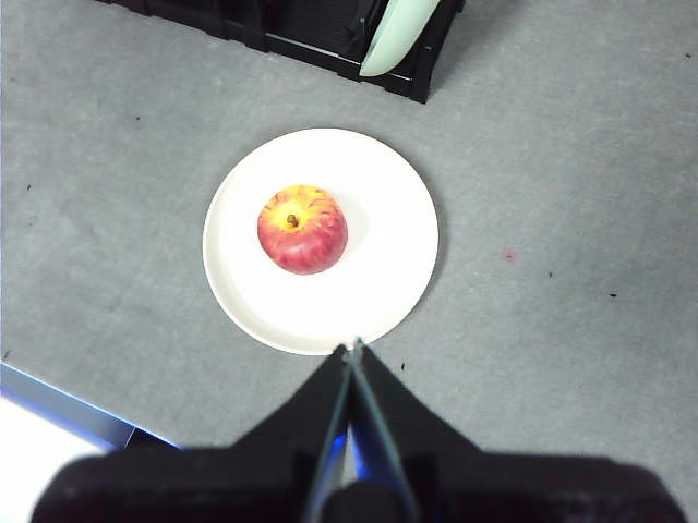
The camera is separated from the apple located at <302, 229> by 15.1 inches.
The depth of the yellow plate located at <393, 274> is 17.1 inches.
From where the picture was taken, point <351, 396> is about 4.4 inches away.
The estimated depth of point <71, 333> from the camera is 17.3 inches.
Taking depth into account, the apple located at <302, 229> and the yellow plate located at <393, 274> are 3.8 inches apart.
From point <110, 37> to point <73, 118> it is 3.8 inches.
